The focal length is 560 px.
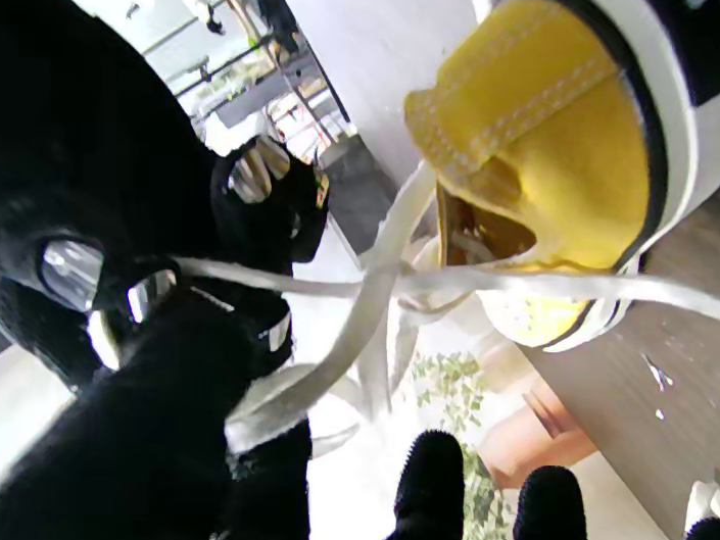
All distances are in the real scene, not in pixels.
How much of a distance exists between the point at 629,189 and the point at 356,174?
875mm

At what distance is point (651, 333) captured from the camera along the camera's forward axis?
24.2 cm

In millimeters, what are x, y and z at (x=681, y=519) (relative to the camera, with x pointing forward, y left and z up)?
(376, -229, -177)

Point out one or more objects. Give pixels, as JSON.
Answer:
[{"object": "white lace", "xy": [371, 292]}]

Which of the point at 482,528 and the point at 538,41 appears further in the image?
the point at 482,528

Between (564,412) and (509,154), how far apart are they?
0.531m

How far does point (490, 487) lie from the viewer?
1.809 ft

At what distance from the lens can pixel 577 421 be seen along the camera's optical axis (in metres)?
0.538

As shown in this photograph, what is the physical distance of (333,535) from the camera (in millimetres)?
596

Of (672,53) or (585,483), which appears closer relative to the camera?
(672,53)

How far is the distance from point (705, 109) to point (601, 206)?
0.023 m

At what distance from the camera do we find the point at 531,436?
560 millimetres

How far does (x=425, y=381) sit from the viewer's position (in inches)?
26.12

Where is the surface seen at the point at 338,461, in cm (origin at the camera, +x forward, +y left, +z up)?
(64.7, 2.4, -22.5)

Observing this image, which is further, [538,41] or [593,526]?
[593,526]

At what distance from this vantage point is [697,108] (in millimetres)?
93

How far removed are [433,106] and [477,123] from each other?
0.033 ft

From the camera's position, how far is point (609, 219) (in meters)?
0.104
